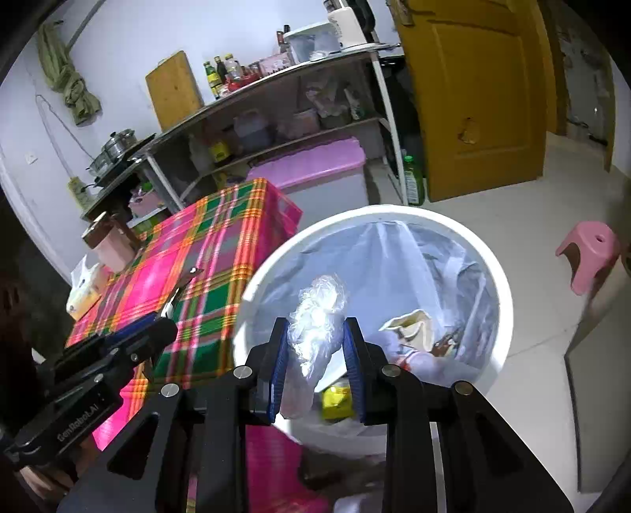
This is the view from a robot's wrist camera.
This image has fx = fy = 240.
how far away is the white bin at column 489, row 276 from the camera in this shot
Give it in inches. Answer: 6.5 in
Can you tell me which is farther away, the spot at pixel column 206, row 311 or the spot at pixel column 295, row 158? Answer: The spot at pixel column 295, row 158
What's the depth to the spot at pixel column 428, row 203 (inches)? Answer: 40.7 in
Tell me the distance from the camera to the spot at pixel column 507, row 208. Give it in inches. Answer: 33.1 in
